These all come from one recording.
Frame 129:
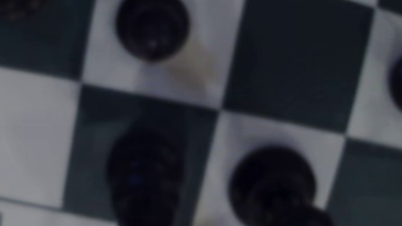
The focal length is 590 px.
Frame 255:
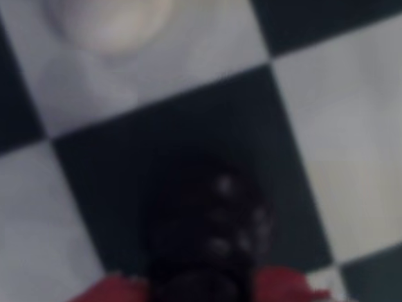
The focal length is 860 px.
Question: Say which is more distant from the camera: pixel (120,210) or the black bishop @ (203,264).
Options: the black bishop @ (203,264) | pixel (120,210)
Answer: pixel (120,210)

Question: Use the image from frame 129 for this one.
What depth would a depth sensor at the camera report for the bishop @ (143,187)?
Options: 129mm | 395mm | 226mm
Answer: 129mm

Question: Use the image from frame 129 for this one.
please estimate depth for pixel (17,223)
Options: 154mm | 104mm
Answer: 154mm

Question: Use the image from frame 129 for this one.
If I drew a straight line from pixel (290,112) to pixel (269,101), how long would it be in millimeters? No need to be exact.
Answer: 7mm

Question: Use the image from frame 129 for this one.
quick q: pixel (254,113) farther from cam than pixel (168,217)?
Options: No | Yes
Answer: Yes

